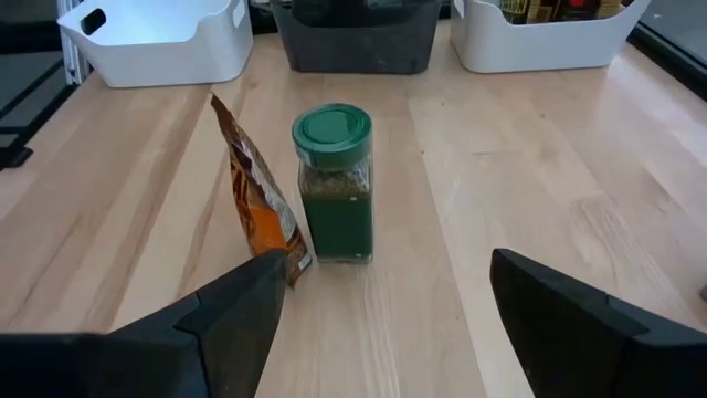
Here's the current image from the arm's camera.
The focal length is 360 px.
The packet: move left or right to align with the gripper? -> Right
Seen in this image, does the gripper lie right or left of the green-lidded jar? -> Right
